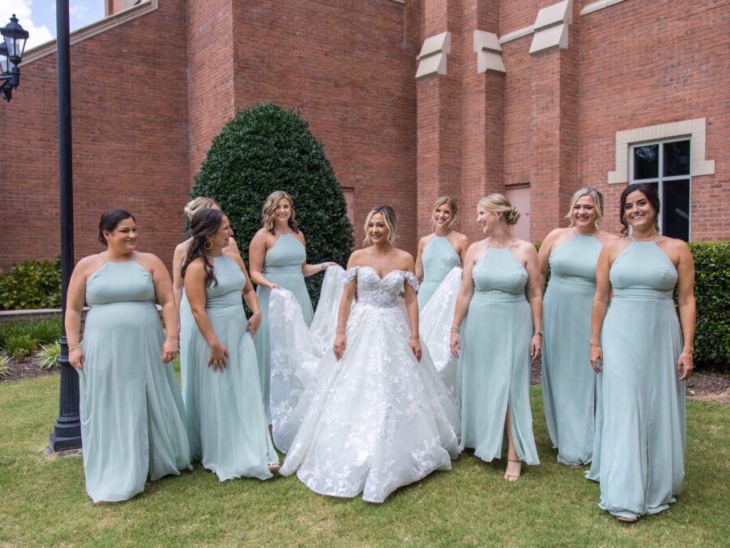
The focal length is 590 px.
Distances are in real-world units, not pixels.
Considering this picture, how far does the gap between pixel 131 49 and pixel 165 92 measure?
3.86 ft

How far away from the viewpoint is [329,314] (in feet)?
21.9

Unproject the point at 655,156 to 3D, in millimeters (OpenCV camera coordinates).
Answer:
(6022, -2436, 12188)

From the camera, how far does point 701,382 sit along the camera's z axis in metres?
7.68

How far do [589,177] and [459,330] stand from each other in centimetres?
951

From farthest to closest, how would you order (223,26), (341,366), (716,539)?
(223,26) → (341,366) → (716,539)

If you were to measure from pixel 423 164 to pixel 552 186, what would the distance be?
3.62 m

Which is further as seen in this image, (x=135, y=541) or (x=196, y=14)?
(x=196, y=14)

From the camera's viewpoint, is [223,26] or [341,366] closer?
[341,366]

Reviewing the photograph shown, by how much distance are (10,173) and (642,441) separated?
44.1ft

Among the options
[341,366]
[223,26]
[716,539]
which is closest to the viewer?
[716,539]

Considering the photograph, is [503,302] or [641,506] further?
[503,302]

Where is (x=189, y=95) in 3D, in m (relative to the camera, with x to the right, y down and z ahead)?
(-4.36, -4.43, 14.81)

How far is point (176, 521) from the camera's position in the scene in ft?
13.6

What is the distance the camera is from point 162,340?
4800mm

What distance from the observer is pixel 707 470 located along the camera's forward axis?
483 cm

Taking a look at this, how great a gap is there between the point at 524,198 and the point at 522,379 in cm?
1052

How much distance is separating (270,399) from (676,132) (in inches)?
389

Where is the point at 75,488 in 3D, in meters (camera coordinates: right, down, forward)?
(-2.29, 1.70, 4.74)

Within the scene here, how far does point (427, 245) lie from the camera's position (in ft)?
22.7

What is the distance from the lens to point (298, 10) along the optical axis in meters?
14.2

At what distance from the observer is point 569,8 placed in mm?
13137

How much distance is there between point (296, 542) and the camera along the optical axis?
149 inches
